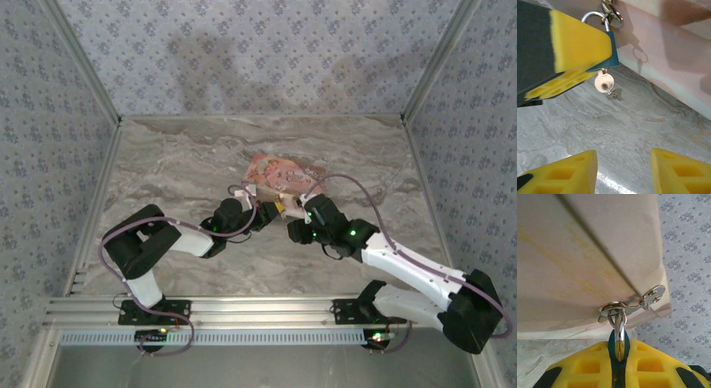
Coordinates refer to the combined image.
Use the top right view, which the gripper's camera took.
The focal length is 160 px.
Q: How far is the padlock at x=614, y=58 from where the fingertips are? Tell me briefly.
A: The padlock at x=614, y=58 is located 6.4 centimeters from the end effector's fingertips.
